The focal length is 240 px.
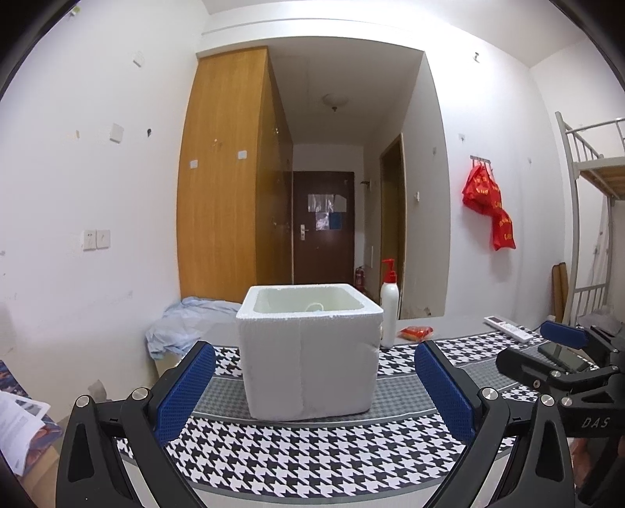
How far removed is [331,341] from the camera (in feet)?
0.911

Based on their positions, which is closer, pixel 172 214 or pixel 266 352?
pixel 266 352

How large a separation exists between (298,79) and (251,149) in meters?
1.218

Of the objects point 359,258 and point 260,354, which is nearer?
point 260,354

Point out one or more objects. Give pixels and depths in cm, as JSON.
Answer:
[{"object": "pump bottle", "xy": [389, 308], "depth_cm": 50.1}, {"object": "foam box", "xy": [308, 351], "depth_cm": 27.5}]

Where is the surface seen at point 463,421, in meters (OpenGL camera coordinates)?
(0.053, -0.053, -0.060)

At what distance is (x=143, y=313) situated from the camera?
1.091 metres

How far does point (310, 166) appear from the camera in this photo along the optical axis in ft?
12.603

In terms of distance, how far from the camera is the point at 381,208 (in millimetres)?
2885

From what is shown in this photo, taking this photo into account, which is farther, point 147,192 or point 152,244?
point 152,244

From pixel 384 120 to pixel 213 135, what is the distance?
2.176 meters

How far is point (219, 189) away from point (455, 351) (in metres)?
1.543

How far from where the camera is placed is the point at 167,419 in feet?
0.202

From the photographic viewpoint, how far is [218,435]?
0.249 meters

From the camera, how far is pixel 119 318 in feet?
2.904

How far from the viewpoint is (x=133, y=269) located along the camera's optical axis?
1.020 meters

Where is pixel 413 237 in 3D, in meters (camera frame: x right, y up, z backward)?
(0.886, 0.304, -2.009)

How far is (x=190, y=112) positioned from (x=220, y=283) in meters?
1.318
